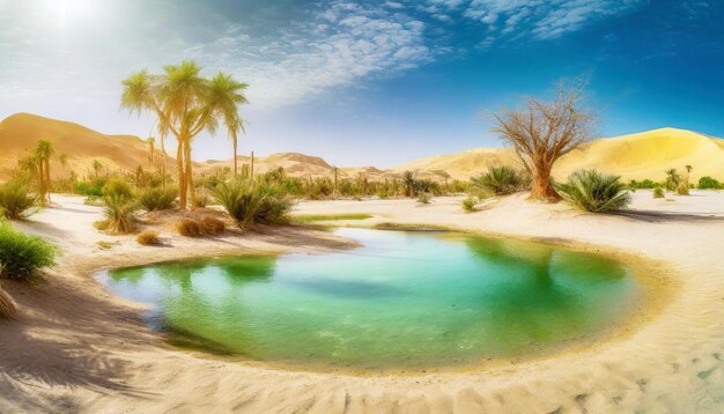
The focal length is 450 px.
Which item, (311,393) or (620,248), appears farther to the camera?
(620,248)

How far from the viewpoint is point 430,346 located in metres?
5.19

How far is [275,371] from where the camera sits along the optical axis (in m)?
4.29

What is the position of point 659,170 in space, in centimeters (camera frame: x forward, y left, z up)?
(7688, -5129, 627)

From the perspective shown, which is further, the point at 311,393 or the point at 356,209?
the point at 356,209

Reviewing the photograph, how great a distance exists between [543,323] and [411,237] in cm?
913

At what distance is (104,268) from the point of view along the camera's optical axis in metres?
9.09

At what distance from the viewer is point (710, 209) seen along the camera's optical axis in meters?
18.4

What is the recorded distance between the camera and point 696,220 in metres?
15.0

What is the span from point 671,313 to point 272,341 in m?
5.34

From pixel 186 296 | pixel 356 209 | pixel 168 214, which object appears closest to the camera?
pixel 186 296

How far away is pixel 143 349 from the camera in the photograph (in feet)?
15.1

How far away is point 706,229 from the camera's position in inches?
506

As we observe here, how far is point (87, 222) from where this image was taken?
547 inches

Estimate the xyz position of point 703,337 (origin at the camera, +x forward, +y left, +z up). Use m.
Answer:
(5.03, -3.85, -1.47)

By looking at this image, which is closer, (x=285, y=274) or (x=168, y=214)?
(x=285, y=274)

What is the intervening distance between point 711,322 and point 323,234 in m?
10.9

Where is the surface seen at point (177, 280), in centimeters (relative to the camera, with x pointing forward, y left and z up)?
(855, 353, -141)

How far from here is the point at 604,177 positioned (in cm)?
1688

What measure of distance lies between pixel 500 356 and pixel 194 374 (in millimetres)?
3116

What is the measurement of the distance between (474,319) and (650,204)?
829 inches

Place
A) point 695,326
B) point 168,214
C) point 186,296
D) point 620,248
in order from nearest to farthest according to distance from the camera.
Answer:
point 695,326 → point 186,296 → point 620,248 → point 168,214

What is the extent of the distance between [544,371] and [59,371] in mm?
4221
